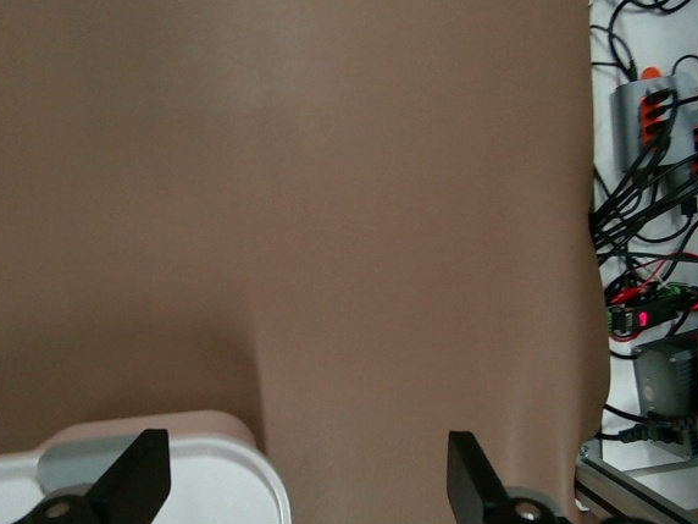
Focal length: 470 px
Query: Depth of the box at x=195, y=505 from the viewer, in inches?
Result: The depth is 11.7 inches.
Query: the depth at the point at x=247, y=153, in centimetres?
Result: I'd estimate 45.2 centimetres.
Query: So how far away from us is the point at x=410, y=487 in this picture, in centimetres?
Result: 48.4 centimetres.
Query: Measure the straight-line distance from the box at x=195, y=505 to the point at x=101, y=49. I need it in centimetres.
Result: The distance is about 39.3 centimetres.
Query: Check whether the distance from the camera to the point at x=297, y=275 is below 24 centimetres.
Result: no
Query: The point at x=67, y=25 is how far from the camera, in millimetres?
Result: Around 421 millimetres.
